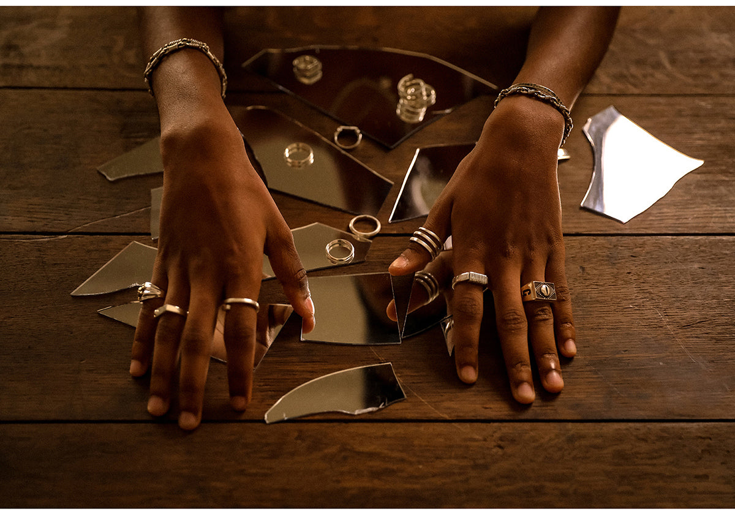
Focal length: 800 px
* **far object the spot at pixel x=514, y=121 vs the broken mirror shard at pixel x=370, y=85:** the broken mirror shard at pixel x=370, y=85
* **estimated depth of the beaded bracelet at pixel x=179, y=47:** 55.6 cm
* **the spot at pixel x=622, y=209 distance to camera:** 56.2 cm
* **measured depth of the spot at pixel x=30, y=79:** 62.5 cm
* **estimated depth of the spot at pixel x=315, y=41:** 66.0 cm
